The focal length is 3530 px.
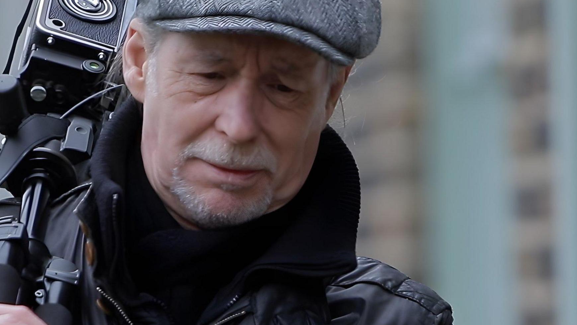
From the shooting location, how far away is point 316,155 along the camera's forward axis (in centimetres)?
433

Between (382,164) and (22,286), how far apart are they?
517cm

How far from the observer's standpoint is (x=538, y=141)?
7701 millimetres

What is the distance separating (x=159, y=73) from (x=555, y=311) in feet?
11.5

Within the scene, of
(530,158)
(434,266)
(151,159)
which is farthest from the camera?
(434,266)

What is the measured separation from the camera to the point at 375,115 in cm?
931

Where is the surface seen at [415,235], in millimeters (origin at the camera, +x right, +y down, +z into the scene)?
(324, 187, 9005)

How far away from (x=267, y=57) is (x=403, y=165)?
16.3 ft

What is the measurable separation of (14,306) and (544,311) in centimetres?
392

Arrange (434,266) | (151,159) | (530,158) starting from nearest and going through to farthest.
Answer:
(151,159) < (530,158) < (434,266)

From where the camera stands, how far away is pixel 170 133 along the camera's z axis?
4172 millimetres

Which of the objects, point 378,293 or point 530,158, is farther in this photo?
point 530,158

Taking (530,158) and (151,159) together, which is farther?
(530,158)

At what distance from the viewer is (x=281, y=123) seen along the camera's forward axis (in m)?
4.11

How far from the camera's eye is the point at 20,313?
12.6ft

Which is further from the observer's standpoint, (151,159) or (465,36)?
(465,36)

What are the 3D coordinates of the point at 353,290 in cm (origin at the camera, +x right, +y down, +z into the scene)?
(8, 16, 434)

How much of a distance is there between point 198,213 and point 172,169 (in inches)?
2.5

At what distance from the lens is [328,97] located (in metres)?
4.25

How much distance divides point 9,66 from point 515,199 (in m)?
3.28

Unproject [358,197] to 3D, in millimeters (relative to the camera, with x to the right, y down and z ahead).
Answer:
(86, 42, 4319)

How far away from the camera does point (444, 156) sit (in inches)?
359

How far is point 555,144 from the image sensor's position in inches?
288
